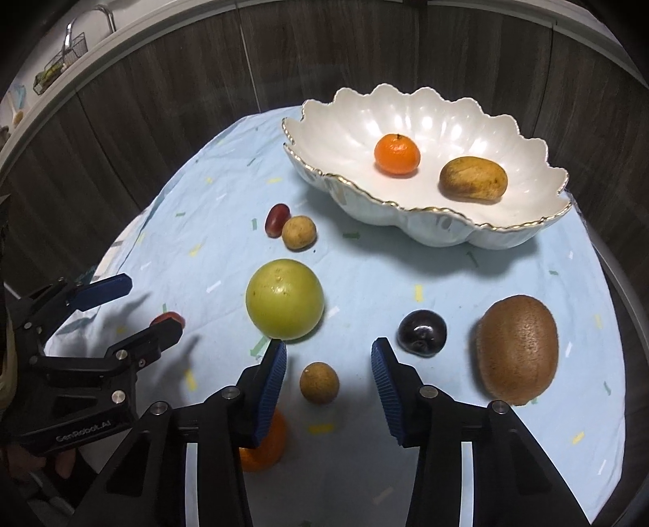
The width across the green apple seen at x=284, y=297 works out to 0.044 metres.
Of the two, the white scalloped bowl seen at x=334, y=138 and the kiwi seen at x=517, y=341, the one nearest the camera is the kiwi.
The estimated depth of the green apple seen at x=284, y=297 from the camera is 0.129 metres.
